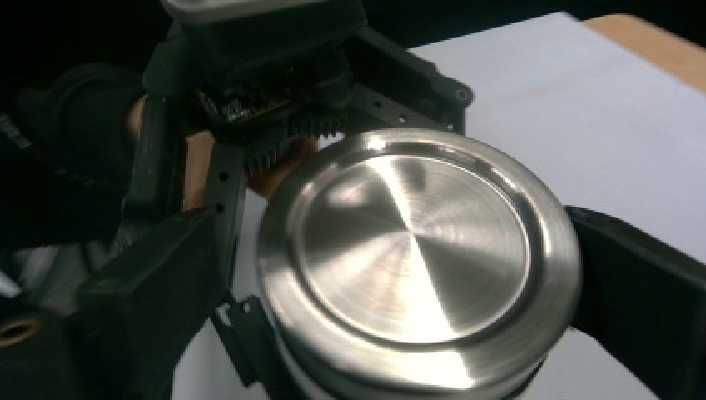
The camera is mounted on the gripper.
From this vantage point, how far off is point [387, 102]?
Close to 12.7 centimeters.
camera to point [606, 112] distance pls
I'd say 34.8 centimeters.
Can you tell how far the lid at pixel [417, 250] is from the camera? Don't guess: give N/A if it isn't shown.
It's roughly 7.5 centimeters from the lens.
